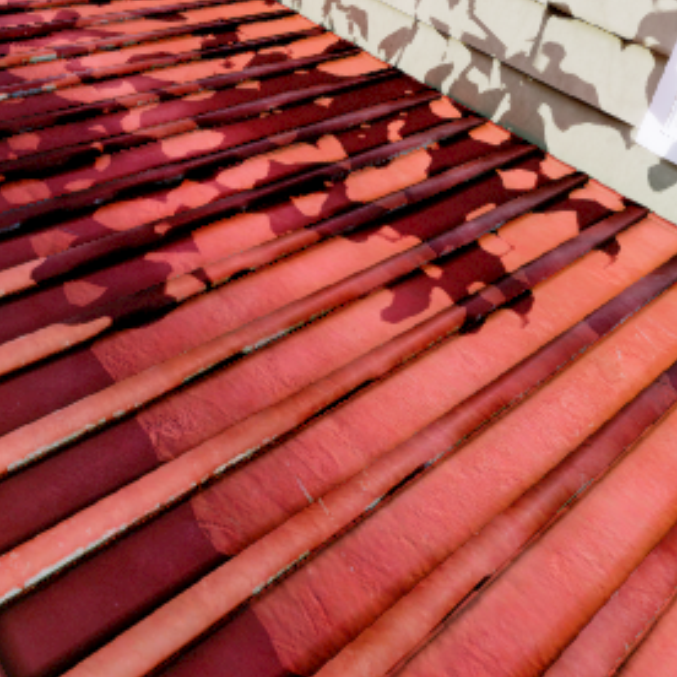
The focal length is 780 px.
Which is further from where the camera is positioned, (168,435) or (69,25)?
(69,25)

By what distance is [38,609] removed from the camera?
4.68 ft

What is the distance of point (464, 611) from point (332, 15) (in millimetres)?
2616

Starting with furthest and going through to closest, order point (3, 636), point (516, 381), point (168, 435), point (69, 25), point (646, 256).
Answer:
point (69, 25) → point (646, 256) → point (516, 381) → point (168, 435) → point (3, 636)

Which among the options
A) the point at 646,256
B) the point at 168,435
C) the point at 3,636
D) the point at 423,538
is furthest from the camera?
the point at 646,256

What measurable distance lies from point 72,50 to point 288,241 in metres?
1.39

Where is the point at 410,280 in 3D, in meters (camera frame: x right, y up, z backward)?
(0.20, 0.16, -2.08)

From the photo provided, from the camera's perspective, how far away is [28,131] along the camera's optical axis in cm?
246

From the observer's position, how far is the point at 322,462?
1.66 m

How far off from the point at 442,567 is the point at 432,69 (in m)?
2.06

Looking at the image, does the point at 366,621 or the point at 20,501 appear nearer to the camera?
the point at 366,621

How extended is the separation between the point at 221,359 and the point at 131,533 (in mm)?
416

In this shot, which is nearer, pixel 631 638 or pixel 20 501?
pixel 631 638

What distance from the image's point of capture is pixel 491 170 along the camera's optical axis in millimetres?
2533

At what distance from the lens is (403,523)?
1567 mm

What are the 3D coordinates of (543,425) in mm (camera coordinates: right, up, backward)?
(455, -179, -1756)

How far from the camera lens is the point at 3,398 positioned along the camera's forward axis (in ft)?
5.65

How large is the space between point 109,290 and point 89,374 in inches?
10.6

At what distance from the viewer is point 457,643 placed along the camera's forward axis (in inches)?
55.7

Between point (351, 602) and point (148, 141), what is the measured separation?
1593 mm

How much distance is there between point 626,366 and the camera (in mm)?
1905

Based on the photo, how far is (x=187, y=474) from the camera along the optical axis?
5.21 ft

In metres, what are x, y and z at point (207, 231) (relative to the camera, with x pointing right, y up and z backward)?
(-0.35, 0.30, -2.17)
